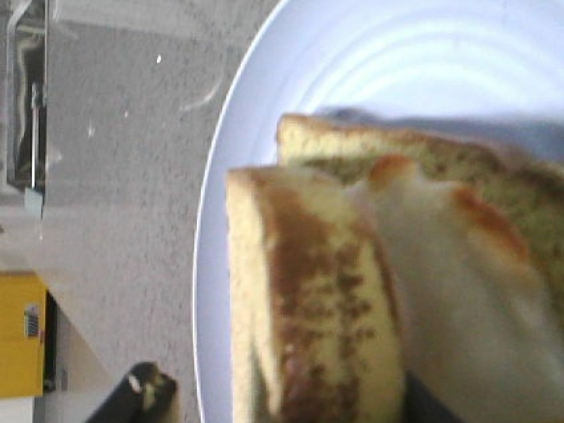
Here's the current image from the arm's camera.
Estimate the true distance between the spot at (x=504, y=170) and the spot at (x=240, y=93).
13.6 cm

I'm wondering how far the spot at (x=153, y=198) is from the spot at (x=261, y=395).
35.7 cm

Give me the range from the camera to the spot at (x=439, y=209).
12.9 cm

Find the depth of the spot at (x=261, y=395).
9.4 cm

what depth is the spot at (x=504, y=170) at
13.7 cm

Which object has the greater depth, the spot at (x=460, y=85) or the spot at (x=240, y=93)?
the spot at (x=240, y=93)

From where the camera stands, is the spot at (x=506, y=359) or the spot at (x=153, y=198) closer?
the spot at (x=506, y=359)

